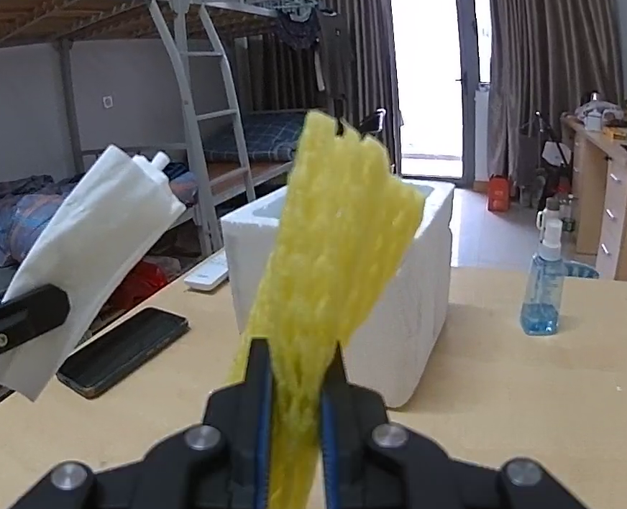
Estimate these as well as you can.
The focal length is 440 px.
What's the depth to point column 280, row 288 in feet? 0.3 ft
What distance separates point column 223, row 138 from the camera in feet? 11.2 ft
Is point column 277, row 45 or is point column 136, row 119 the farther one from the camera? Point column 277, row 45
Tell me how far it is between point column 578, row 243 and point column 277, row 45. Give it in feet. 10.1 ft
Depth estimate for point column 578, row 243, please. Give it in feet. 7.6 ft
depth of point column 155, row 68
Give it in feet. 9.8 ft
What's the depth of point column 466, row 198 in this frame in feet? 11.5 ft
